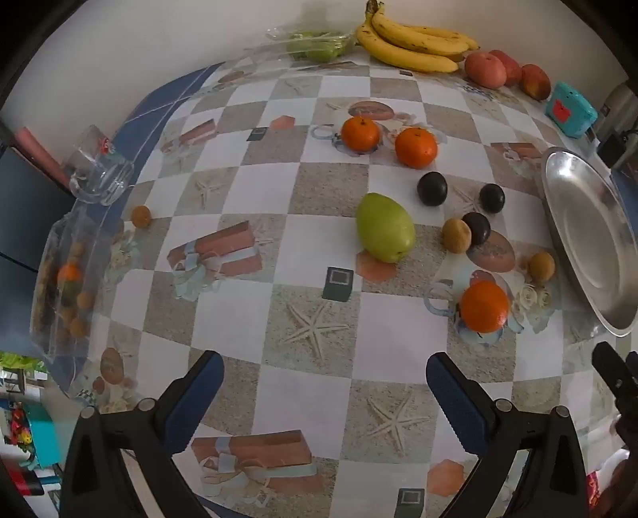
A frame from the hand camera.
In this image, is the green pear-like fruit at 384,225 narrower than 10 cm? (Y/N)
Y.
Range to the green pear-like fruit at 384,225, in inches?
6
